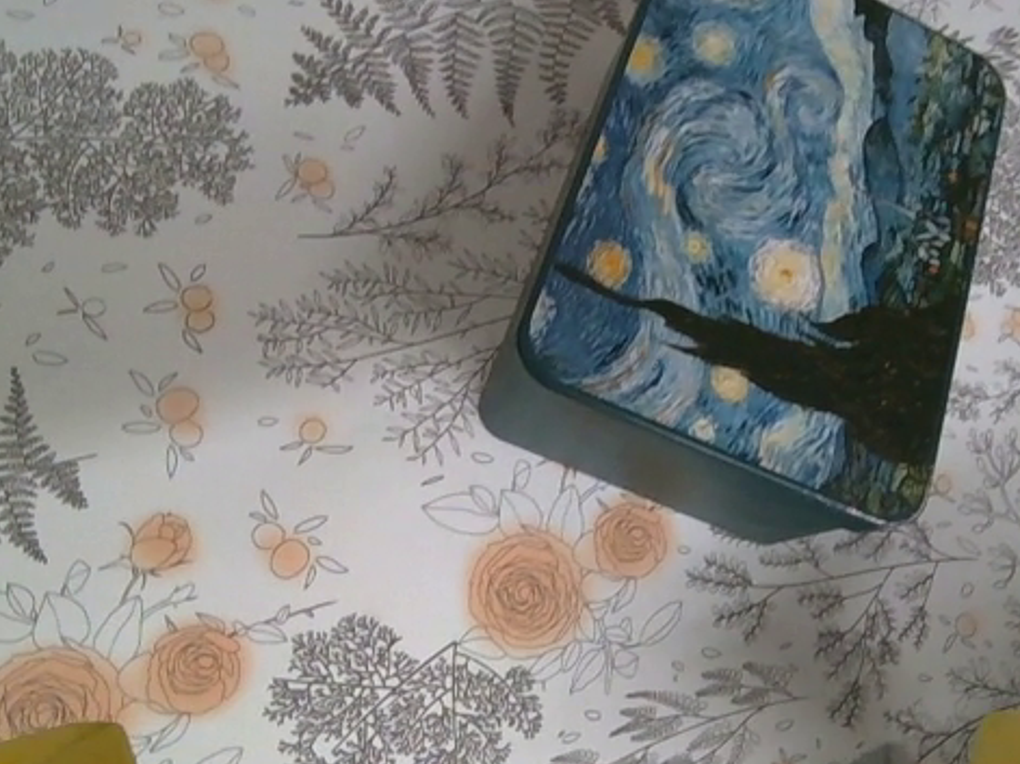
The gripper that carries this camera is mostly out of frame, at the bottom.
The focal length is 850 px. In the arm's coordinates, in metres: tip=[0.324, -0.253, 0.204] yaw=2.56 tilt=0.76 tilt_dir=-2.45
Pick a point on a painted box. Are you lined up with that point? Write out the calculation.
Painted box: pixel (772, 230)
Spot straight below the gripper: (400, 705)
Gap right in the picture: about 0.097 m
Gap up in the picture: about 0.135 m
Picture right, in the arm's axes = (cos(yaw), sin(yaw)) = (cos(2.56), sin(2.56)) = (-0.836, 0.549)
Picture up, in the arm's axes = (-sin(yaw), cos(yaw)) = (-0.549, -0.836)
Move = gap right * picture right + gap up * picture up = 0.097 * (-0.836, 0.549) + 0.135 * (-0.549, -0.836) = (-0.155, -0.060) m
New position = tip + move = (0.324, -0.253) + (-0.155, -0.060) = (0.169, -0.313) m
Distance to move = sqrt((-0.155)^2 + (-0.060)^2) = 0.166 m
Lined up (within 0.02 m)? 0.166 >= 0.02, so no
